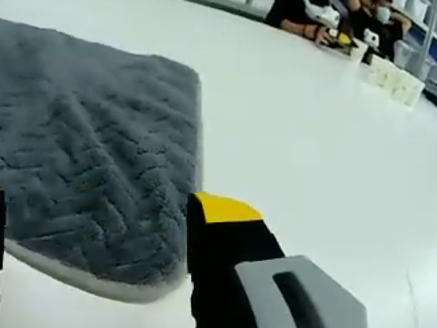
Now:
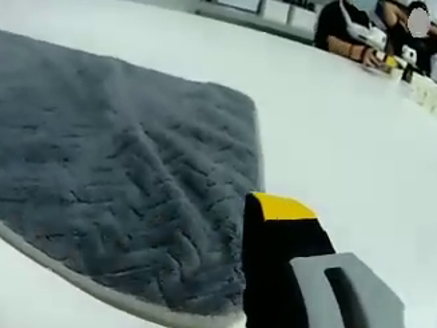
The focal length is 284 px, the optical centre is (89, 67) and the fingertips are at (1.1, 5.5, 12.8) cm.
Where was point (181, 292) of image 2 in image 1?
[106, 258]
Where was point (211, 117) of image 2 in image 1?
[152, 88]
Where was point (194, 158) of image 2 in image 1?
[128, 128]
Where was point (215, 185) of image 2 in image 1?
[146, 153]
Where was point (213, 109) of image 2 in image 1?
[154, 81]
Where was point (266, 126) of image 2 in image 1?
[207, 99]
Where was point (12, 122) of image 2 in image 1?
out of view
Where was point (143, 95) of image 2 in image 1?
[82, 67]
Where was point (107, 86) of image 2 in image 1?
[43, 56]
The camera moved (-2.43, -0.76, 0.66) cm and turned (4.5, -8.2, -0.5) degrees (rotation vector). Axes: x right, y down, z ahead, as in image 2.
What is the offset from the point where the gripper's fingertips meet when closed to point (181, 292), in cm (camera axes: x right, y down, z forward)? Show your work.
In image 1: (106, 258)
Lens distortion: too large to triangulate
Estimated depth ~ 11.3 cm
Right of the camera ~ 5.0 cm
Down from the camera ~ 12.3 cm
From the fingertips = (right, down, depth) - fingertips = (5.0, 12.3, 11.3) - (1.1, 5.5, 12.8) = (3.9, 6.8, -1.5) cm
Between the fingers? no
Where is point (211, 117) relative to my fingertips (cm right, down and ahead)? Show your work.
In image 1: (152, 88)
Lens distortion: too large to triangulate
Estimated depth ~ 29.7 cm
Right of the camera ~ 13.8 cm
Down from the camera ~ 5.7 cm
From the fingertips = (right, down, depth) - fingertips = (13.8, 5.7, 29.7) - (1.1, 5.5, 12.8) = (12.7, 0.2, 16.9) cm
Between the fingers? no
